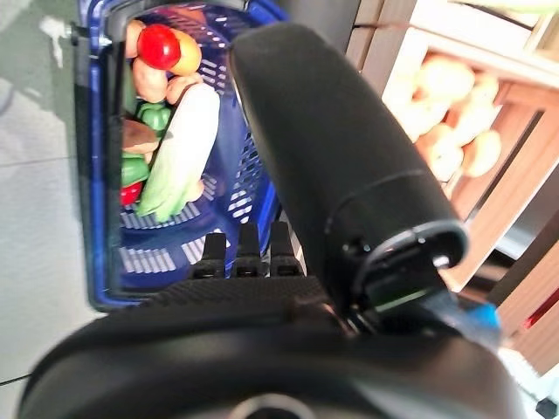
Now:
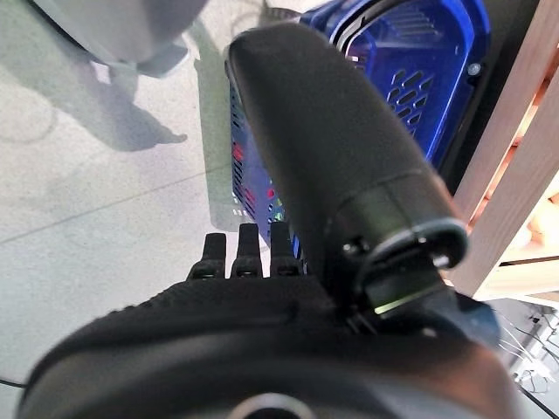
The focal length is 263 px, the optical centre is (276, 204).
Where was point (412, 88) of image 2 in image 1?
hidden
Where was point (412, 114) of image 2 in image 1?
hidden
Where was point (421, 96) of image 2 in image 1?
hidden
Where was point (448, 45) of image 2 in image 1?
hidden
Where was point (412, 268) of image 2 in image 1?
on the gripper
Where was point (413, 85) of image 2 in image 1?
hidden
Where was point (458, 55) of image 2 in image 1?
hidden
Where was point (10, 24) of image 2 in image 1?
out of view
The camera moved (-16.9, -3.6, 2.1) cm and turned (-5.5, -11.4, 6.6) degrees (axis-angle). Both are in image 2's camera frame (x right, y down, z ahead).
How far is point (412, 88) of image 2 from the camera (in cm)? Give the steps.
In image 1: hidden, so can't triangulate
Estimated depth ≈ 42.3 cm
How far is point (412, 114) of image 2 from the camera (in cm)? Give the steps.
In image 1: hidden, so can't triangulate
Estimated depth ≈ 44.6 cm
